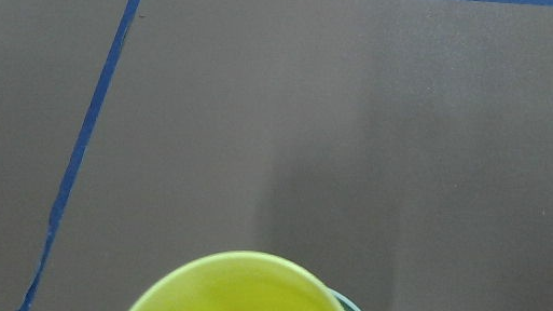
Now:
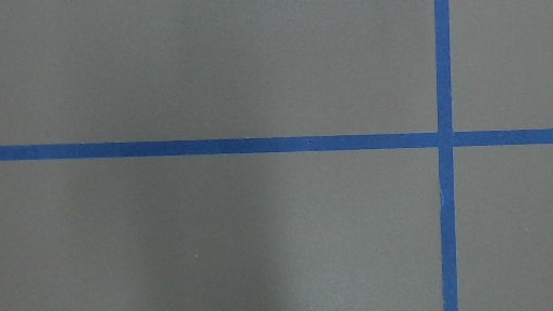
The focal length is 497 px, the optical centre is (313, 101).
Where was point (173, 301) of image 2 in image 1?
[394, 132]
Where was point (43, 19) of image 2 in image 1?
out of view
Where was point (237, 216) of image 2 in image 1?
[474, 60]
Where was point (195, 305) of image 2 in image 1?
[417, 139]
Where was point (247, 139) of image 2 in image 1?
out of view
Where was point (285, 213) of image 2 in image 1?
[526, 64]
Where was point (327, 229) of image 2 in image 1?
out of view
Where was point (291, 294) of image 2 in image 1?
[526, 146]
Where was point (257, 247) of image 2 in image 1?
[492, 93]
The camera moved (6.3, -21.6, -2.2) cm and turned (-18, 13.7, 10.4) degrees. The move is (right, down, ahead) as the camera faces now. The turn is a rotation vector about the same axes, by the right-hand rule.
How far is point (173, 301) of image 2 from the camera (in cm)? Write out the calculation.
Match in image 1: (394, 132)
Lens distortion: small
With the camera's turn undone = (394, 132) rotated by (18, -13.7, -10.4) degrees = (265, -31)
Shift in y = -31 - 301 = -332 px
Pixels from centre = -31 - 101 = -132 px
Depth = (focal length * move down - pixels from centre * move ahead) / shift = (497 * (-21.6) - (-132) * (-2.2)) / (-332) = (-10735.2 - 290.4) / (-332) = -11025.6 / (-332) = 33.2 cm
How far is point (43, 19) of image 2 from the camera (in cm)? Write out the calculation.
Match in image 1: out of view, so can't triangulate
Depth by eye: about 33.3 cm
